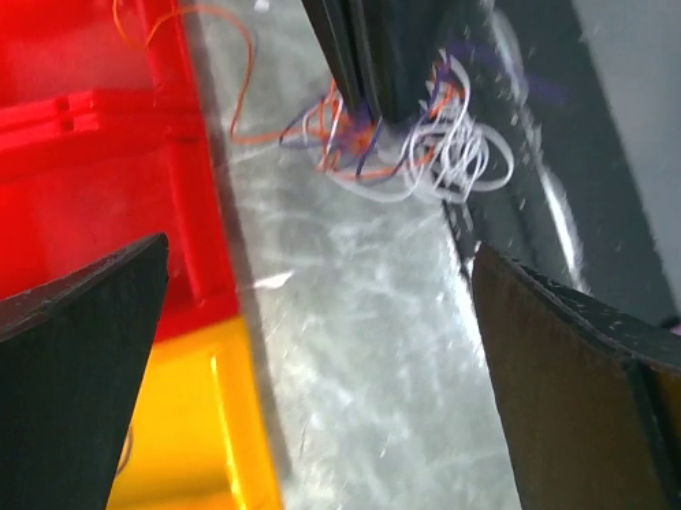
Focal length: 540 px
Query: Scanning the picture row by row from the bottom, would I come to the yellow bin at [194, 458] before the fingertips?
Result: yes
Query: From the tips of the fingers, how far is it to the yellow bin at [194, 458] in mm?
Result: approx. 251 millimeters
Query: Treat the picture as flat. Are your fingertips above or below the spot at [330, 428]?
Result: above
